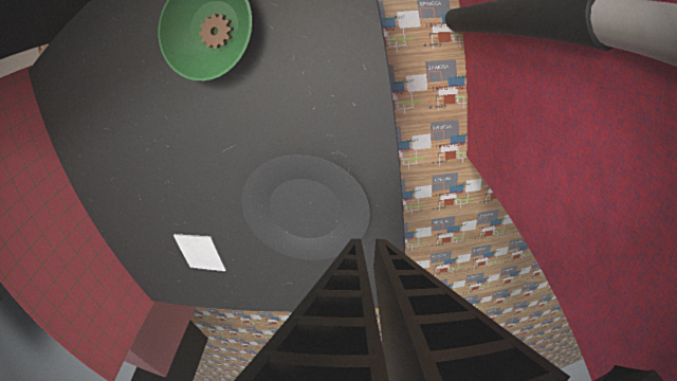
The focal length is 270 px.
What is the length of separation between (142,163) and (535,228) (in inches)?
34.36

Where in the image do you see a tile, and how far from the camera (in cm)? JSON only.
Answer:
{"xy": [200, 252], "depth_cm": 49.5}

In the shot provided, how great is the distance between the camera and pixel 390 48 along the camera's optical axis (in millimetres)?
869

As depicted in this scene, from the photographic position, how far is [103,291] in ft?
1.605

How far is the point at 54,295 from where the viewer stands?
1.112ft

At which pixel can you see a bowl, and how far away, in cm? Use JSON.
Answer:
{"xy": [188, 39], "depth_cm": 28.2}

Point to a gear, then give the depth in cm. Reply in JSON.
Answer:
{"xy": [221, 28], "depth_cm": 26.9}

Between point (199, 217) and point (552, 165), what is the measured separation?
0.724 meters

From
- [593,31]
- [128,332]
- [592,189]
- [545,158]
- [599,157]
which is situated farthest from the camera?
[128,332]

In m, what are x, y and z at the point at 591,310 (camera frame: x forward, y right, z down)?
(0.318, 0.477, 0.226)

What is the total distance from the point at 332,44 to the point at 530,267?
5.981 ft

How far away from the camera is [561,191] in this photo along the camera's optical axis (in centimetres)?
43.9

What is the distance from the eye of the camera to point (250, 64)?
12.10 inches

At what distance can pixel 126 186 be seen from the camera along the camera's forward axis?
0.427 m

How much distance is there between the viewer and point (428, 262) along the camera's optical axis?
1419 millimetres

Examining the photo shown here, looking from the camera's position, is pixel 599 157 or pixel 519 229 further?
pixel 519 229

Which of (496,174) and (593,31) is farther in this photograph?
(496,174)

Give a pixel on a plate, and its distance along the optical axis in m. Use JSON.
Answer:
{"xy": [305, 206], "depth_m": 0.415}

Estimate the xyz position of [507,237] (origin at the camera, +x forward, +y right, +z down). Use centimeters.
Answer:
(129.8, 93.5, 26.1)

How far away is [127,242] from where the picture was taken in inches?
20.46

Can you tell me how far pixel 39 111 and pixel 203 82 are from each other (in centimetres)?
51.1
